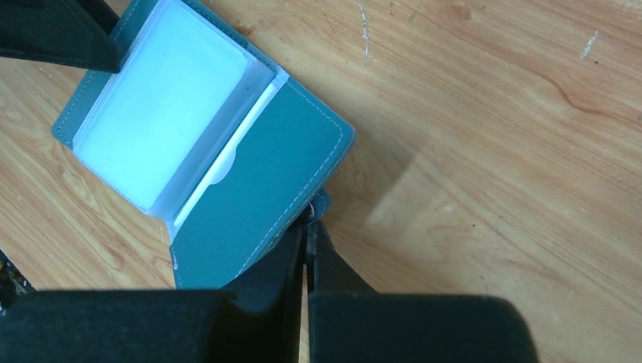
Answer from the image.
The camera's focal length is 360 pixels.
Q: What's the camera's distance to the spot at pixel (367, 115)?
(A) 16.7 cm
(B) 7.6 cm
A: A
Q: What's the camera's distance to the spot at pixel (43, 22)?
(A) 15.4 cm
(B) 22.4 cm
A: A
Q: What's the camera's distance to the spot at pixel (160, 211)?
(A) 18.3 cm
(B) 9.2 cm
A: A
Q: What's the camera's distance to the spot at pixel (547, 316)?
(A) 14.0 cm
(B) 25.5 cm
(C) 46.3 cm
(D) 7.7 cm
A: A
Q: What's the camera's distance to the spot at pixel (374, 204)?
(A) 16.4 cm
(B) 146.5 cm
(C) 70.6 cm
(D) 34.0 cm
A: A
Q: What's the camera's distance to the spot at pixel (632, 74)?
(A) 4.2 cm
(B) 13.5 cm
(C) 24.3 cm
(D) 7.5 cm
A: B
